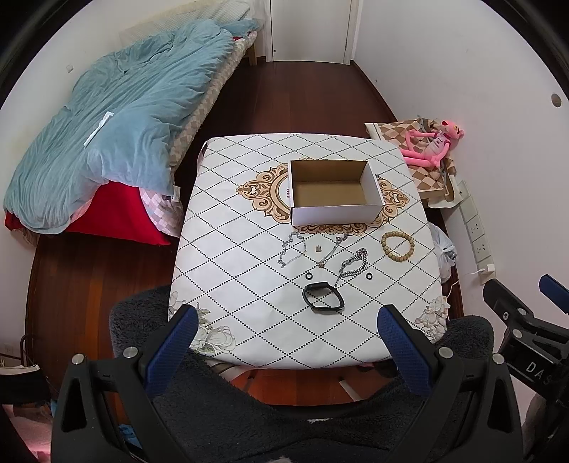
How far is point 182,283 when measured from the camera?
1.304 ft

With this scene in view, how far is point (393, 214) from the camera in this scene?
1.515ft

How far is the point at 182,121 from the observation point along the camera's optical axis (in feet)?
1.89

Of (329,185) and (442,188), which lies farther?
(442,188)

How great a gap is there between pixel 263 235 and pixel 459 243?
2.889ft

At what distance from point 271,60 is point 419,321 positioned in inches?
104.69

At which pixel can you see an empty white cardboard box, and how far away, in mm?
(334,192), 482 mm

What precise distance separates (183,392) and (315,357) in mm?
237

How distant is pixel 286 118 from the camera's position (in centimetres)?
129.9

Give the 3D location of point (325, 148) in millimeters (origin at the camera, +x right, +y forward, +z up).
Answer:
(105, 547, 253)

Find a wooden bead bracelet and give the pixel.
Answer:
[398,246]

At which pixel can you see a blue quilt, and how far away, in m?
[117, 142], 0.385 m

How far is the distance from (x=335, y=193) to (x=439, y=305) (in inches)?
13.67

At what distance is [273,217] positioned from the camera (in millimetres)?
458

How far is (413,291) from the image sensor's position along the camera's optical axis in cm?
38.7

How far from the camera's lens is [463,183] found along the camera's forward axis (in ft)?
2.28

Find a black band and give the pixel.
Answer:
[323,302]

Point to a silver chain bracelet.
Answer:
(353, 263)

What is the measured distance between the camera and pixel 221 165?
0.52m

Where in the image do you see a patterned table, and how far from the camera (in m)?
[249,277], 0.405 m

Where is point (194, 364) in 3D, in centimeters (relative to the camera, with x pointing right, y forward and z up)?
(-15.9, 31.1, -21.2)

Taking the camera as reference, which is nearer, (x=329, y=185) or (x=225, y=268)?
(x=225, y=268)

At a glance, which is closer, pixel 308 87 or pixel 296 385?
pixel 296 385
